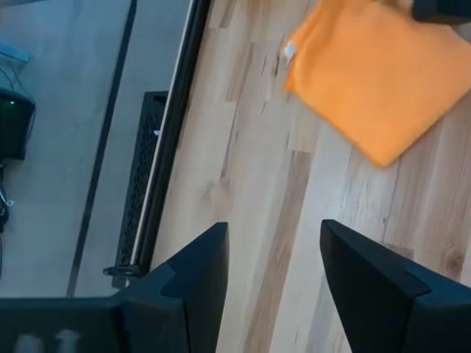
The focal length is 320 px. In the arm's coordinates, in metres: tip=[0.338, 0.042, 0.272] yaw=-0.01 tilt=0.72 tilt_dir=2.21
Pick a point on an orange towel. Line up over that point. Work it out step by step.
Orange towel: pixel (385, 69)
Spot straight below the gripper: (374, 242)
Error right in the image ≈ 0.031 m
Error up in the image ≈ 0.189 m
Image right, in the arm's axes = (cos(yaw), sin(yaw)) = (cos(-0.01), sin(-0.01)) = (1.000, -0.010)
Image up, in the arm's axes = (-sin(yaw), cos(yaw)) = (0.010, 1.000)
Move = error right × image right + error up × image up = 0.031 × (1.000, -0.010) + 0.189 × (0.010, 1.000) = (0.033, 0.189) m
New position = tip + move = (0.338, 0.042) + (0.033, 0.189) = (0.371, 0.231) m
Distance to move = √(0.033² + 0.189²) = 0.192 m
Lined up before moving (within 0.02 m)? 0.192 ≥ 0.02, so no
